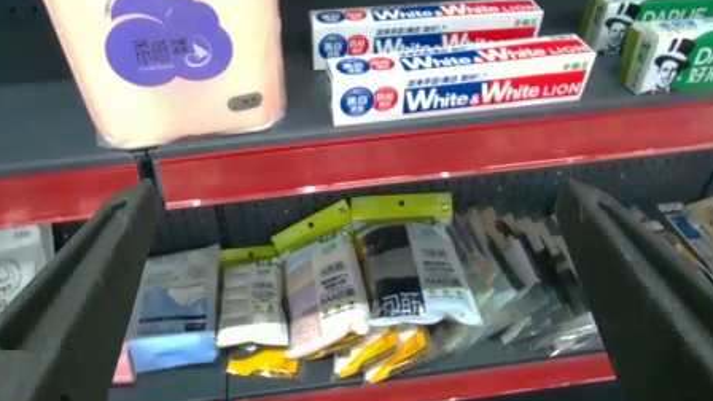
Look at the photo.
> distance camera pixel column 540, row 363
approximately 0.725 meters
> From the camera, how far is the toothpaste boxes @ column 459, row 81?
approximately 0.420 meters
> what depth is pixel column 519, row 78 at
approximately 0.432 meters
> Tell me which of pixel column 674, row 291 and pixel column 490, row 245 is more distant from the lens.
pixel column 490, row 245
